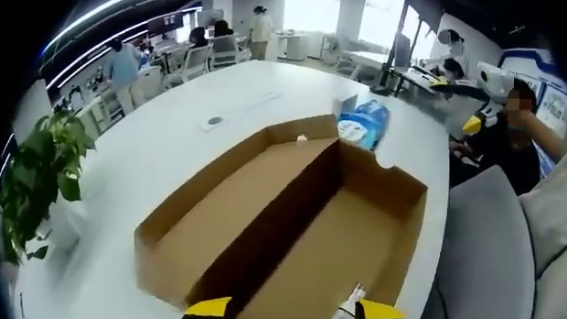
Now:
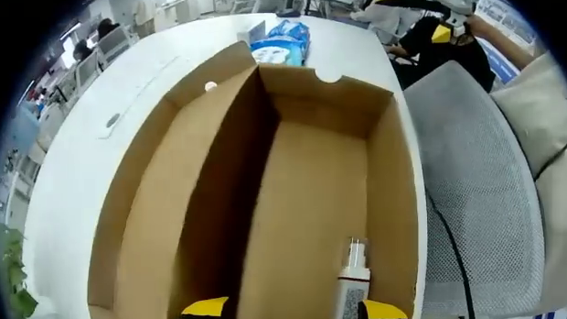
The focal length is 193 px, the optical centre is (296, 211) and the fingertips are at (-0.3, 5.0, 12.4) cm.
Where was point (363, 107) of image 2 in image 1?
[405, 194]
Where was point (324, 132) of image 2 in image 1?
[370, 205]
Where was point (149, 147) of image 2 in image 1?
[238, 161]
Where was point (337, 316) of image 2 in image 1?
out of view
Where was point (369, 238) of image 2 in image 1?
[371, 292]
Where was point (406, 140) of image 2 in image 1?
[423, 224]
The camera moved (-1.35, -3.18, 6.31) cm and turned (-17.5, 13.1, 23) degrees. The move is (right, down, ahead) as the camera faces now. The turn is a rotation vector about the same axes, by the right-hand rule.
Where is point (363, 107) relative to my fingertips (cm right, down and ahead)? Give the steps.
In image 1: (405, 194)
Lens distortion: too large to triangulate
Estimated depth ≈ 19.4 cm
Right of the camera ≈ 7.9 cm
Down from the camera ≈ -12.3 cm
From the fingertips = (right, down, depth) - fingertips = (7.9, -12.3, 19.4) - (-0.3, 5.0, 12.4) = (8.2, -17.3, 7.0) cm
Between the fingers? no
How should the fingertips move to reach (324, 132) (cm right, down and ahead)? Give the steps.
In image 1: (370, 205)
Lens distortion: too large to triangulate
Estimated depth ≈ 24.1 cm
Right of the camera ≈ 3.7 cm
Down from the camera ≈ -10.6 cm
From the fingertips = (right, down, depth) - fingertips = (3.7, -10.6, 24.1) - (-0.3, 5.0, 12.4) = (4.0, -15.6, 11.7) cm
Between the fingers? no
